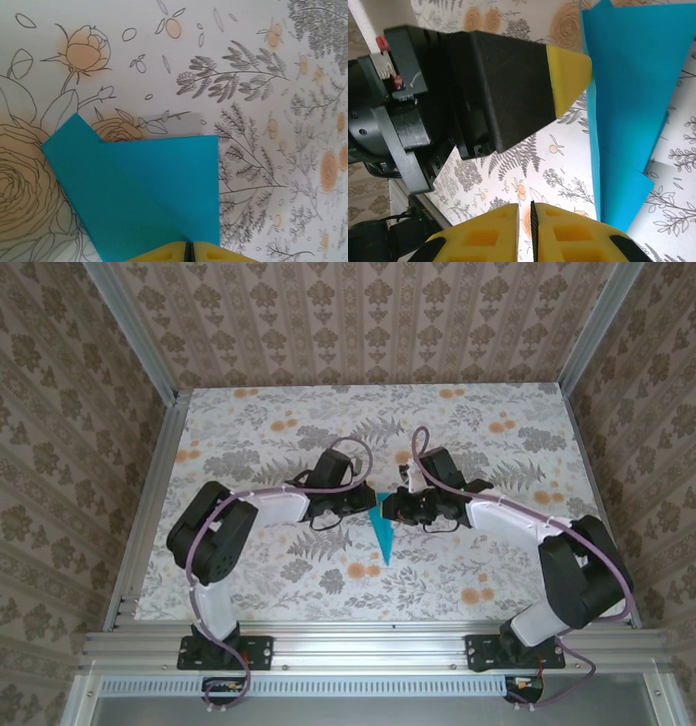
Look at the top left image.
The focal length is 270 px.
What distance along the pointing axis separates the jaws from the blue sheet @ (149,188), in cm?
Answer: 3.1 cm
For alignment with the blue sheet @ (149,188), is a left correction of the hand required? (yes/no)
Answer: Yes
